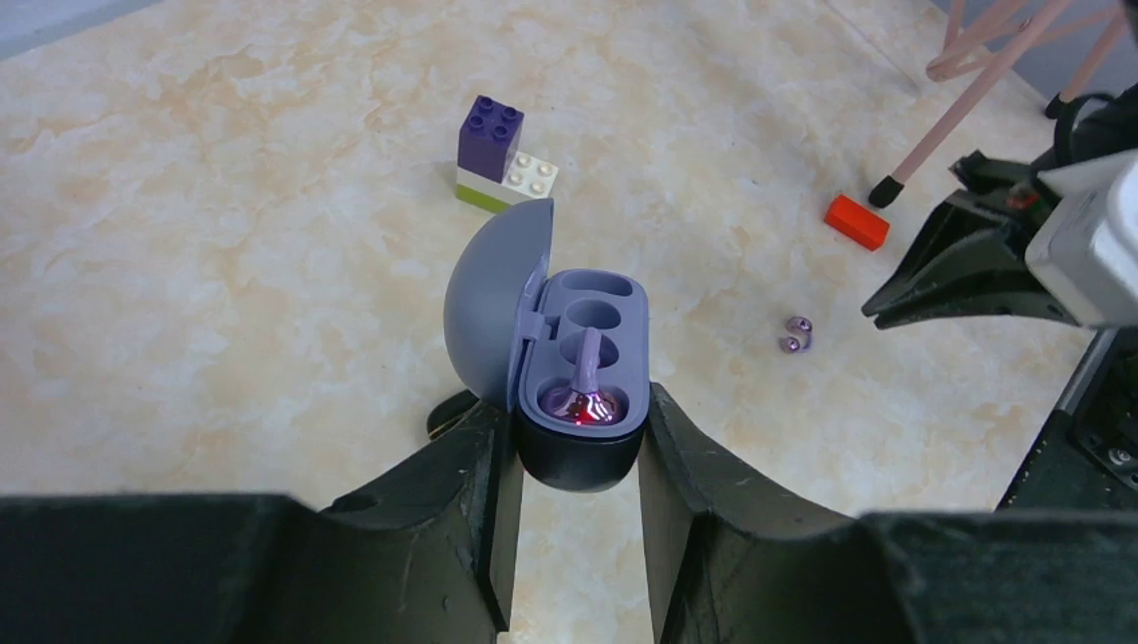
I'd like to know the width of the purple charging case. [mm] No need to be exact. Digits only. -> 57
How far from the purple charging case at x=520, y=314 is the small red block at x=851, y=218 (mm)? No need to be exact. Digits only. -> 446
In this picture, how far from the camera is the purple charging case (mm)? No need to be exact. Digits only. -> 119
